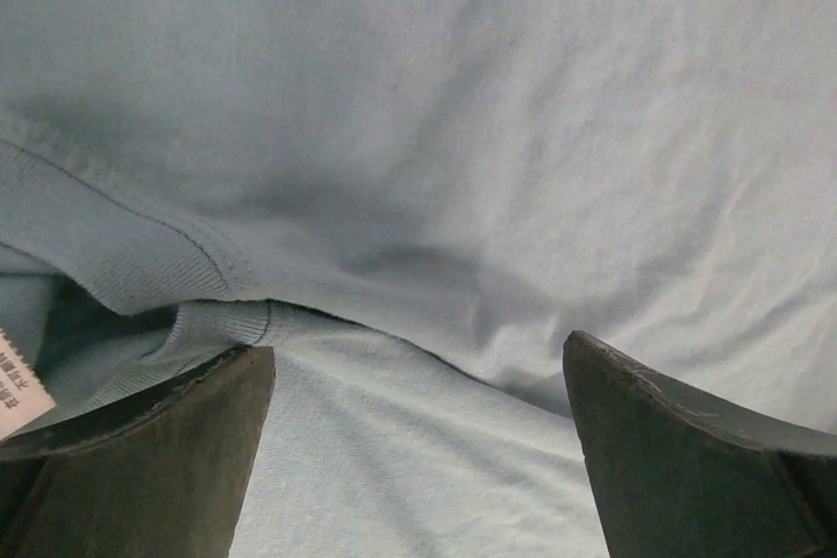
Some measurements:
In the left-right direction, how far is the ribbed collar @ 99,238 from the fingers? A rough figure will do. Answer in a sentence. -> The lateral shift required before the jaws line up with the ribbed collar @ 99,238 is 8 cm left.
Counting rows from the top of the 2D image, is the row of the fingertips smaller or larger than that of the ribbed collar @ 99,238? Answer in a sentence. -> The row number is larger for the fingertips.
